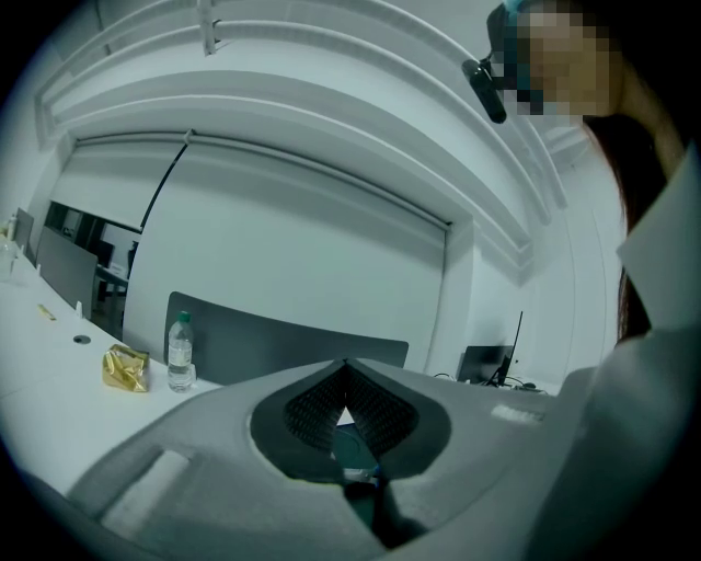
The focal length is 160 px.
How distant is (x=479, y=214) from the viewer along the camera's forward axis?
92.9 centimetres

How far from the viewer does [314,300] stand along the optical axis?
0.757 meters

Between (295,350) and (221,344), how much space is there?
221 millimetres

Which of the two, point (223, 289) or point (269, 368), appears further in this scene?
point (223, 289)

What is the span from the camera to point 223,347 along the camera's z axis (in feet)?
1.297

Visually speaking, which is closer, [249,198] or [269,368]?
[269,368]

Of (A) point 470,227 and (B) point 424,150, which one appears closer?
(B) point 424,150

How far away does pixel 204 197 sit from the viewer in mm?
608

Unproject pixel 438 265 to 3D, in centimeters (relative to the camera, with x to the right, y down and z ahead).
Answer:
(60.0, -8.8, 102.4)

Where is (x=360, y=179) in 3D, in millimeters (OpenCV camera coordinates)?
(69, -577, 868)

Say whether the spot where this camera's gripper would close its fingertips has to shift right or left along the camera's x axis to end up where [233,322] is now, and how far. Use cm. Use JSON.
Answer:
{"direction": "left", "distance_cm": 33.6}

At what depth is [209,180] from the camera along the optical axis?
0.617 m

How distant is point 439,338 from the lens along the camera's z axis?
0.915 metres

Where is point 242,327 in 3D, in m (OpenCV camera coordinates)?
(-0.304, 0.138, 0.416)

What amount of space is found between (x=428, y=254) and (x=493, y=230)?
630mm

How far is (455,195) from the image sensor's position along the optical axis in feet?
2.774

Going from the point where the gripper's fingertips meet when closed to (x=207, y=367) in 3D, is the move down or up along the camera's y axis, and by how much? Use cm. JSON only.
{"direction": "down", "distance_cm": 21.5}

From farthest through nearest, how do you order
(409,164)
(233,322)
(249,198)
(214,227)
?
1. (409,164)
2. (249,198)
3. (214,227)
4. (233,322)

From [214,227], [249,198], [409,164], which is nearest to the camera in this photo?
[214,227]

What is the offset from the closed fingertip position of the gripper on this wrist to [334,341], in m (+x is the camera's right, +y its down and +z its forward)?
(-0.053, 0.143, 0.389)

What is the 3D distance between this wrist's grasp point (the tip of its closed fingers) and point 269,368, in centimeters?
46.2

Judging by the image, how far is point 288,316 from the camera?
28.20 inches

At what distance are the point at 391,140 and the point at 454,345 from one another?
1.213 metres

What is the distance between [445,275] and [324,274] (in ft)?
2.597

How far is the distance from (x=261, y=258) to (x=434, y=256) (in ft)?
3.328

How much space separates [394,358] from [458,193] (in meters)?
1.026

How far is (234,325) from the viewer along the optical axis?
40.9cm
